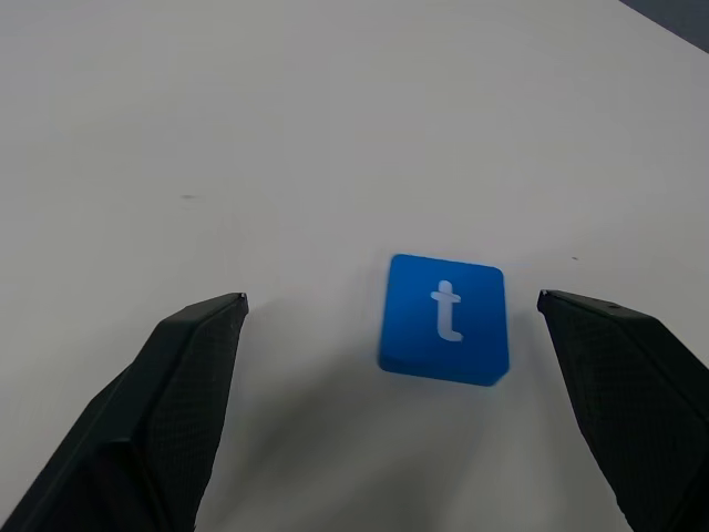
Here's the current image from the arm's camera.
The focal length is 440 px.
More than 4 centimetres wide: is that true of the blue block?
No
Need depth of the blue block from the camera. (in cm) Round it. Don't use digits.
Ten centimetres
